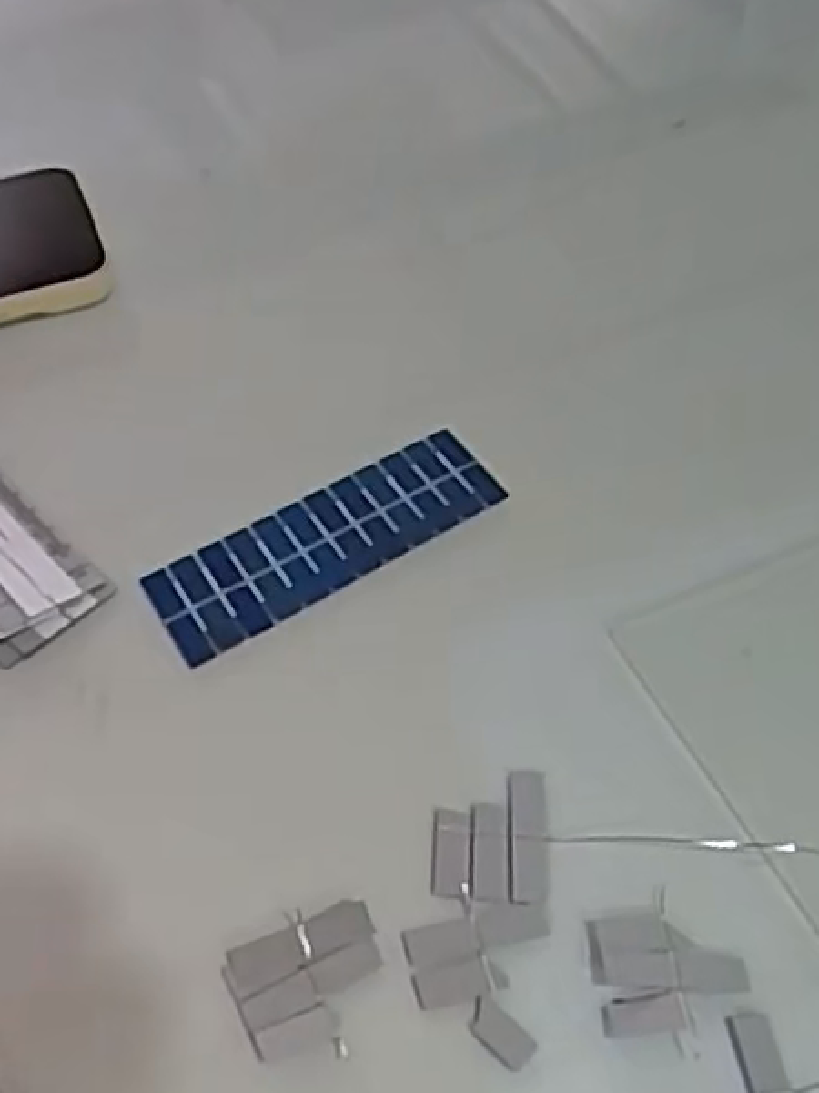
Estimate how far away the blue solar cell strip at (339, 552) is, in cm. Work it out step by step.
Opposite edges: (163, 626), (481, 462)
Real span ≈ 12.1 cm
Span in pixels = √((481 - 163)² + (626 - 462)²) = 358 px
Focal length ≈ 1110 px
Distance = focal length × real span / span in pixels = 1110 × 12.1 / 358 = 37.5 cm
